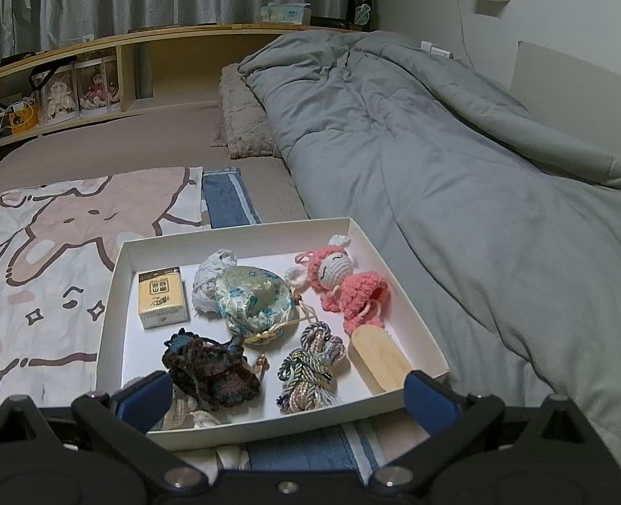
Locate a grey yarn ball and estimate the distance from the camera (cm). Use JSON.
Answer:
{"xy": [205, 282], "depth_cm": 39.1}

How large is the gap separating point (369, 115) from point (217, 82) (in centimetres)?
90.8

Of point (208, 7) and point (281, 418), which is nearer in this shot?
point (281, 418)

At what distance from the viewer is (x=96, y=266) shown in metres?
0.47

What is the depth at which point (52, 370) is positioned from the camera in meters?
0.31

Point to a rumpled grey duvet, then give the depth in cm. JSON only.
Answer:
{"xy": [453, 167], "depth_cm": 48.2}

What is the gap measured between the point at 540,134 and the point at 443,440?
685 mm

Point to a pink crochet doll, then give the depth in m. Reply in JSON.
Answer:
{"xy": [344, 285], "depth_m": 0.414}

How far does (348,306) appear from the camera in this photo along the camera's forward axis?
398 millimetres

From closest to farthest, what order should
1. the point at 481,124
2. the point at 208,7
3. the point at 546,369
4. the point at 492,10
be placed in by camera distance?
the point at 546,369 < the point at 481,124 < the point at 492,10 < the point at 208,7

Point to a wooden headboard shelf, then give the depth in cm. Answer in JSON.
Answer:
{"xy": [126, 78], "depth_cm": 108.4}

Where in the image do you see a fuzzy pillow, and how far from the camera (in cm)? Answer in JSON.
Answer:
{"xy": [243, 112], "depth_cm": 89.4}

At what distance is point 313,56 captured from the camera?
0.84 m

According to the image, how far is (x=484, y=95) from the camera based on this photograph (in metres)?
0.75

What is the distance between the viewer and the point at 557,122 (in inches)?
26.81

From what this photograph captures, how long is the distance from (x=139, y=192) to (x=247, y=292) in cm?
42.1

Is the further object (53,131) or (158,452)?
(53,131)

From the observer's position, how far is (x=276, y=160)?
887mm

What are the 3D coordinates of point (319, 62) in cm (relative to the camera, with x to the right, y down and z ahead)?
(3.0, -49.6, 84.8)

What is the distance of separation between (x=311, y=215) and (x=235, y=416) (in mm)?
387

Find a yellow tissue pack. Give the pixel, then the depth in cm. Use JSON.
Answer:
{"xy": [162, 304], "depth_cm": 37.5}

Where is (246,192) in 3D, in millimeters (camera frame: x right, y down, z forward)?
(-121, -115, 672)

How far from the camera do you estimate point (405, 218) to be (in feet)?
1.52
